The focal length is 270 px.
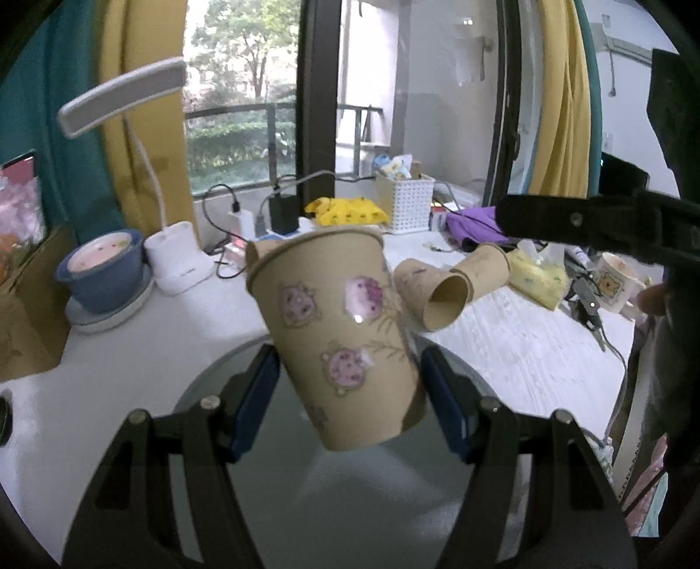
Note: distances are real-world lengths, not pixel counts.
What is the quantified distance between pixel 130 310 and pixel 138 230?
0.434ft

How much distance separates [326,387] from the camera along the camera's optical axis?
9.3cm

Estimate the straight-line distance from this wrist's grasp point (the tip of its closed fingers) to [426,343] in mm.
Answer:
182

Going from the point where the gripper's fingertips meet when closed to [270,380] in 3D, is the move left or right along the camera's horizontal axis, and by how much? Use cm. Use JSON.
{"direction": "left", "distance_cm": 3.2}

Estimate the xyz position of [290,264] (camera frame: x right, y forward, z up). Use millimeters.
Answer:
(-22, 100, 7)

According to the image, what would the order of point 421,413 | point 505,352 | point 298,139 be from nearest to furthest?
point 421,413, point 505,352, point 298,139

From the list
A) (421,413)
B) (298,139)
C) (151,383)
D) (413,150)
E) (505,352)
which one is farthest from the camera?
(413,150)

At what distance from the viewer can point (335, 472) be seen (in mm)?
167

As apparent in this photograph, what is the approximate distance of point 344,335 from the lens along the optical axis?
0.309 ft

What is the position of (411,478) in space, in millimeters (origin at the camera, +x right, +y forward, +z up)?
(48, 162, -151)

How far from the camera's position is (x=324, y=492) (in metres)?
0.152

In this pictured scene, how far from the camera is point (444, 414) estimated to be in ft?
0.266

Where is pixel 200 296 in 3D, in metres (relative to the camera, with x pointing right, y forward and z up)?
(-0.216, 0.346, -0.020)

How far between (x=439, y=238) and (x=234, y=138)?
48.6 centimetres

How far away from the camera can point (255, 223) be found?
0.425 metres

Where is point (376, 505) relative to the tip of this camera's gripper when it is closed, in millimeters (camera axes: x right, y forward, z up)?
(21, 14, -127)

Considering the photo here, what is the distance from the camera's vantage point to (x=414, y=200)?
509 millimetres

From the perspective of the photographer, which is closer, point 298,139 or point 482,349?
point 482,349

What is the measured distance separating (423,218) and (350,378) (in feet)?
1.657

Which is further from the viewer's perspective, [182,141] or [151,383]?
[182,141]

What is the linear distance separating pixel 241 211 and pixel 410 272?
0.930 ft

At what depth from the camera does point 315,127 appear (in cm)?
48.9

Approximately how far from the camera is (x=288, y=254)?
100 mm

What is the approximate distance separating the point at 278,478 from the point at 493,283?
34.7cm

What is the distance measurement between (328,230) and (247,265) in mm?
317

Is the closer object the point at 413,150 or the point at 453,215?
the point at 453,215

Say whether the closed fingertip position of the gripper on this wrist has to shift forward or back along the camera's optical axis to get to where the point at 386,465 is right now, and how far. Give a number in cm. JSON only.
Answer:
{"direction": "forward", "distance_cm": 4.3}
